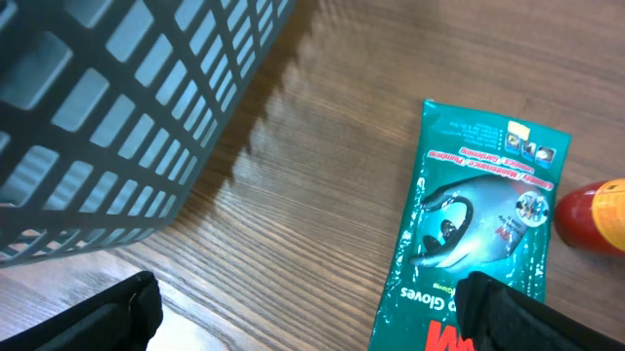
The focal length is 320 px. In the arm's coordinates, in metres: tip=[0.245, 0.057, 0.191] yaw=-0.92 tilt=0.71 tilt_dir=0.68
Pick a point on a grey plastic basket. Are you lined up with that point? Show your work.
Grey plastic basket: at (127, 72)
Where the gripper would land if it went straight down: (317, 269)
Gap right in the picture ≈ -0.085 m
Gap up in the picture ≈ 0.091 m
Picture right, in the arm's axes = (cos(yaw), sin(yaw)) = (cos(-0.92), sin(-0.92)) = (0.606, -0.796)
Picture up, in the arm's axes = (-sin(yaw), cos(yaw)) = (0.796, 0.606)
Move = gap right × picture right + gap up × picture up = -0.085 × (0.606, -0.796) + 0.091 × (0.796, 0.606) = (0.021, 0.123) m
New position = tip + move = (0.245, 0.057) + (0.021, 0.123) = (0.266, 0.180) m
Length of the move = √(0.021² + 0.123²) = 0.125 m
Lined up (within 0.02 m)? 0.125 ≥ 0.02, so no
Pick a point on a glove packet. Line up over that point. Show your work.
Glove packet: at (476, 220)
Where the gripper would land if it went straight down: (317, 269)
Gap right in the picture ≈ 0.142 m
Gap up in the picture ≈ 0.043 m
Picture right, in the arm's axes = (cos(yaw), sin(yaw)) = (cos(-0.92), sin(-0.92)) = (0.606, -0.796)
Picture up, in the arm's axes = (-sin(yaw), cos(yaw)) = (0.796, 0.606)
Move = gap right × picture right + gap up × picture up = 0.142 × (0.606, -0.796) + 0.043 × (0.796, 0.606) = (0.120, -0.087) m
New position = tip + move = (0.245, 0.057) + (0.120, -0.087) = (0.365, -0.030) m
Length of the move = √(0.120² + (-0.087)²) = 0.148 m
Already lined up (within 0.02 m)? 0.148 ≥ 0.02, so no
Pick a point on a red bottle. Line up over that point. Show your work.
Red bottle: at (589, 222)
Where the gripper would land if it went straight down: (317, 269)
Gap right in the picture ≈ 0.222 m
Gap up in the picture ≈ 0.039 m
Picture right, in the arm's axes = (cos(yaw), sin(yaw)) = (cos(-0.92), sin(-0.92)) = (0.606, -0.796)
Picture up, in the arm's axes = (-sin(yaw), cos(yaw)) = (0.796, 0.606)
Move = gap right × picture right + gap up × picture up = 0.222 × (0.606, -0.796) + 0.039 × (0.796, 0.606) = (0.166, -0.153) m
New position = tip + move = (0.245, 0.057) + (0.166, -0.153) = (0.411, -0.096) m
Length of the move = √(0.166² + (-0.153)²) = 0.226 m
Already lined up (within 0.02 m)? 0.226 ≥ 0.02, so no
